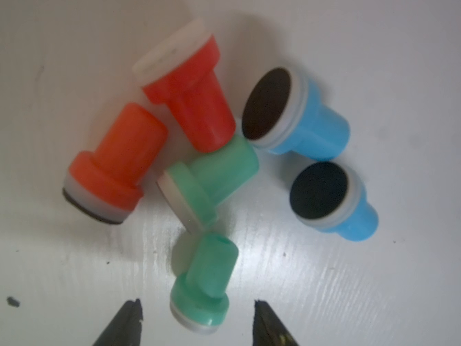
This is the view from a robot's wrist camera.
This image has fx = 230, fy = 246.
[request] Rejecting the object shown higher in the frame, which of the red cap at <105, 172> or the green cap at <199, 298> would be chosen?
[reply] the green cap
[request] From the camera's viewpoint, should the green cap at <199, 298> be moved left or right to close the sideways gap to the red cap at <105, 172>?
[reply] left
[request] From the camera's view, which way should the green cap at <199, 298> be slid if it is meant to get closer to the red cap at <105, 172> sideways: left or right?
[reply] left
